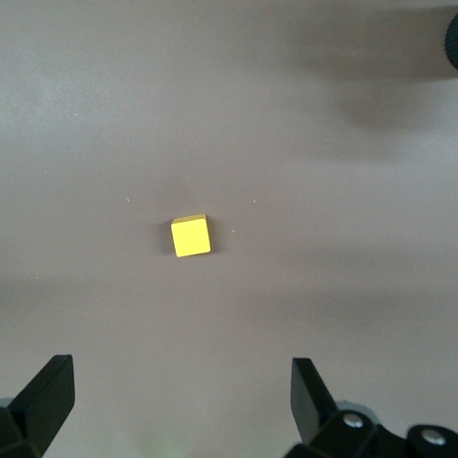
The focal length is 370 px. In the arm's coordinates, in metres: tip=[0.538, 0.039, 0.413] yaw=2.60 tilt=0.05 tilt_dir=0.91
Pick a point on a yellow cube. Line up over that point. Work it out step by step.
Yellow cube: pixel (190, 229)
Going straight down, the gripper lands at: (202, 230)
Gap right in the image ≈ -0.016 m
Gap up in the image ≈ 0.001 m
Image right, in the arm's axes = (cos(yaw), sin(yaw)) = (cos(2.60), sin(2.60)) = (-0.857, 0.516)
Image up, in the arm's axes = (-sin(yaw), cos(yaw)) = (-0.516, -0.857)
Move = gap right × image right + gap up × image up = -0.016 × (-0.857, 0.516) + 0.001 × (-0.516, -0.857) = (0.013, -0.009) m
Goal = tip + move = (0.538, 0.039) + (0.013, -0.009) = (0.551, 0.030) m
Length of the move = √(0.013² + (-0.009)²) = 0.016 m
Lined up to begin with (within 0.02 m)? 0.016 < 0.02, so yes
